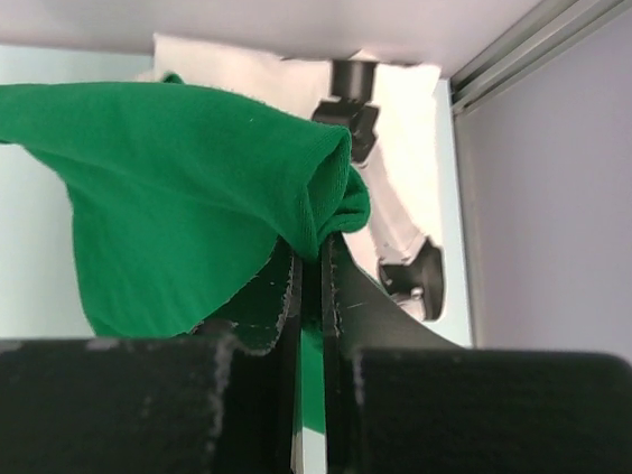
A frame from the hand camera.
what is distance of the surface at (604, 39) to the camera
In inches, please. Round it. About 14 inches
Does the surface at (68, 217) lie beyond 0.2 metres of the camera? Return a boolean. True
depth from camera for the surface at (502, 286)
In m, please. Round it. About 0.47 metres
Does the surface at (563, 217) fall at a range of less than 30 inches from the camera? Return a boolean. True
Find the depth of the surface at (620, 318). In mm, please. About 350 millimetres
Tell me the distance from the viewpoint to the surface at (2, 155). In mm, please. About 362 millimetres
